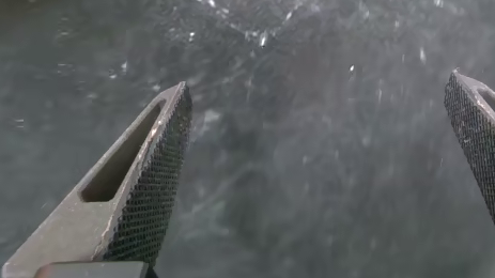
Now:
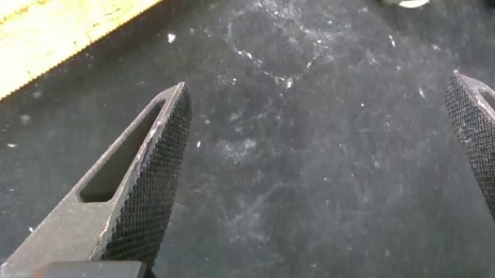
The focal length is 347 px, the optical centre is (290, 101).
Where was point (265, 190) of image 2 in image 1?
[231, 174]
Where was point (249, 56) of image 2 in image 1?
[211, 3]
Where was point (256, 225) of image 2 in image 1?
[219, 216]
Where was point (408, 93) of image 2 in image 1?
[407, 55]
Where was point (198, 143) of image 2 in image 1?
hidden
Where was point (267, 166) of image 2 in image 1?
[233, 144]
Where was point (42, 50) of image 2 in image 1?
out of view
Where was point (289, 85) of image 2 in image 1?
[262, 41]
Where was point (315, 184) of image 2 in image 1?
[293, 165]
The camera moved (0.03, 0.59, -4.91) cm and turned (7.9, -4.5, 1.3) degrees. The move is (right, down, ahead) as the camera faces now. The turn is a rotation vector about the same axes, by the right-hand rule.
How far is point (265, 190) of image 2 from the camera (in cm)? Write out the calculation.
In image 1: (231, 174)
Lens distortion: small
Corrected for the turn = (231, 174) rotated by (-7.9, 4.5, -1.3) degrees = (259, 226)
Disparity in y = 226 − 190 = 36 px
Pixels from centre = 226 − 101 = 125 px
Depth = (focal length × move down − pixels from centre × move ahead) ÷ disparity = (347 × 0.59 − 125 × (-4.91)) ÷ 36 = (204.73 − (-613.75)) ÷ 36 = 818.48 ÷ 36 = 22.7 cm
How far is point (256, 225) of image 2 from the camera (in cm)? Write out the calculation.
In image 1: (219, 216)
Lens distortion: small
Corrected for the turn = (219, 216) rotated by (-7.9, 4.5, -1.3) degrees = (247, 271)
Disparity in y = 271 − 225 = 46 px
Pixels from centre = 271 − 101 = 170 px
Depth = (focal length × move down − pixels from centre × move ahead) ÷ disparity = (347 × 0.59 − 170 × (-4.91)) ÷ 46 = (204.73 − (-834.7)) ÷ 46 = 1039.43 ÷ 46 = 22.6 cm
